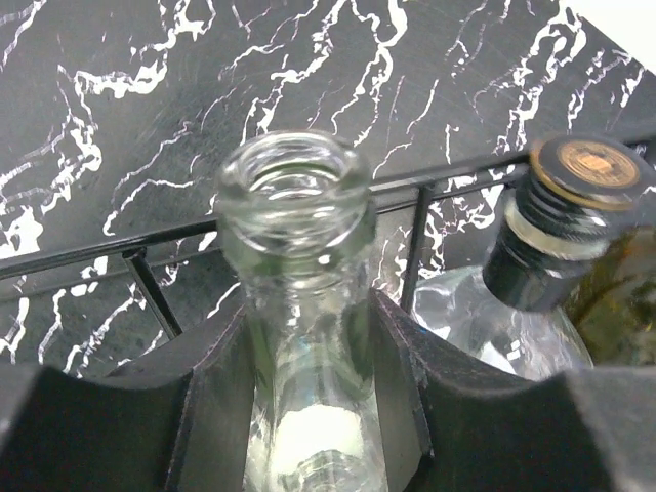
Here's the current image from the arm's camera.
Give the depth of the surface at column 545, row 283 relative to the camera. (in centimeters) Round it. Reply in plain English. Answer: From the lens, the surface at column 545, row 283 is about 12 cm away.
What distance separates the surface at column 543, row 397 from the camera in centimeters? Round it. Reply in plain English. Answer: The estimated depth of the surface at column 543, row 397 from the camera is 4 cm.
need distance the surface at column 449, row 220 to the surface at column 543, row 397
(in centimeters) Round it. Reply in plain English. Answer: In the real scene, the surface at column 449, row 220 and the surface at column 543, row 397 are separated by 31 cm, point to point.
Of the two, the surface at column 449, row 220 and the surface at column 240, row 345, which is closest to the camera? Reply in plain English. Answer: Comparing how far the surface at column 449, row 220 and the surface at column 240, row 345 are from the camera, the nearer is the surface at column 240, row 345.
